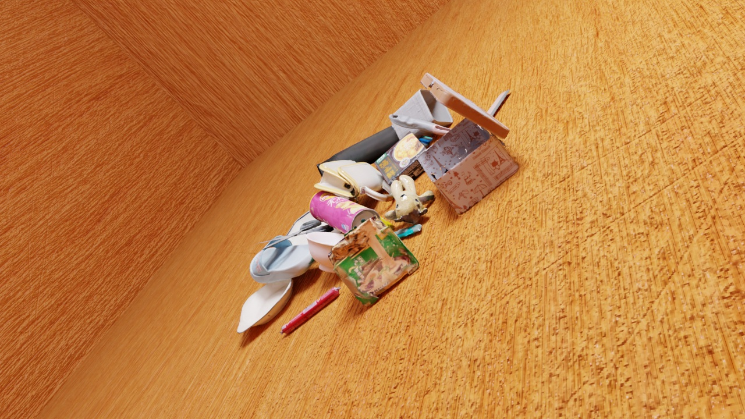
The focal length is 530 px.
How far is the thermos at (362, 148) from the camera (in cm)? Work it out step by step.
Opposite edges: (322, 163), (392, 127)
Physical span across the view: about 20.0 cm
Span in the image = sqrt((392 - 322)^2 + (163 - 127)^2) = 79 px
Depth = focal length * physical span / span in the image = 530 * 20.0 / 79 = 134.2 cm
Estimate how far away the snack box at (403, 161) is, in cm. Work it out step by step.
Opposite edges: (384, 180), (424, 144)
Physical span across the view: about 12.1 cm
Span in the image = sqrt((424 - 384)^2 + (180 - 144)^2) = 54 px
Depth = focal length * physical span / span in the image = 530 * 12.1 / 54 = 118.8 cm
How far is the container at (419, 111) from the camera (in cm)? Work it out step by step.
Opposite edges: (395, 132), (446, 106)
Physical span across the view: about 13.7 cm
Span in the image = sqrt((446 - 395)^2 + (132 - 106)^2) = 57 px
Depth = focal length * physical span / span in the image = 530 * 13.7 / 57 = 127.4 cm
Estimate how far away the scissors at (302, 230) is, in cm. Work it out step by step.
Opposite edges: (262, 248), (333, 229)
Physical span across the view: about 16.4 cm
Span in the image = sqrt((333 - 262)^2 + (248 - 229)^2) = 73 px
Depth = focal length * physical span / span in the image = 530 * 16.4 / 73 = 119.1 cm
